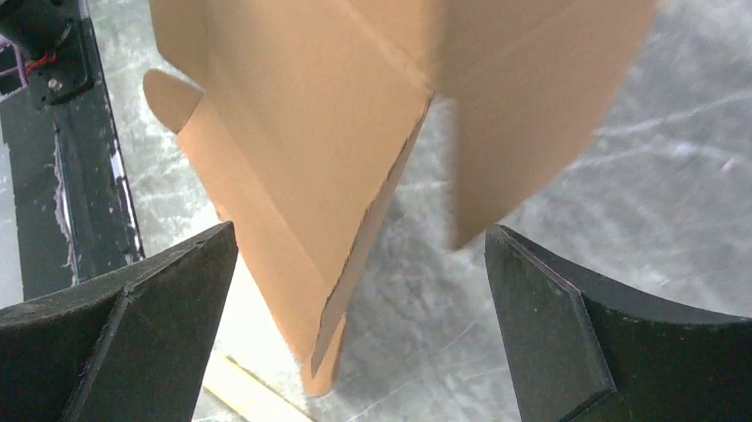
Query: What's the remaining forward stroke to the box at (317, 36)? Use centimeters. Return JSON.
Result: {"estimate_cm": 12.0}
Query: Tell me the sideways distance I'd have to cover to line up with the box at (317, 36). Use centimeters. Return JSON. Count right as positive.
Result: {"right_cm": -2.5}
